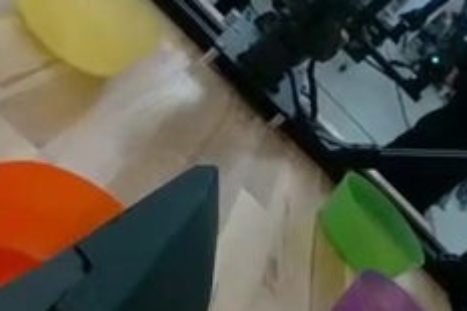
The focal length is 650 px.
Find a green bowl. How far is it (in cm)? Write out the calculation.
Pixel: (363, 221)
Opposite edges: (336, 187), (401, 274)
Apparent size = sqrt((401 - 336)^2 + (274 - 187)^2) = 109 px
True size: about 10.9 cm
Distance from the camera = focal length * true size / apparent size = 650 * 10.9 / 109 = 65.0 cm
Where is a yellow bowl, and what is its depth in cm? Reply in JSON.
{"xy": [95, 23], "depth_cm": 49.6}
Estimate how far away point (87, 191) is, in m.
0.322
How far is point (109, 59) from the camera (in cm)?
50.9
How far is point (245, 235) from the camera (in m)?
0.511
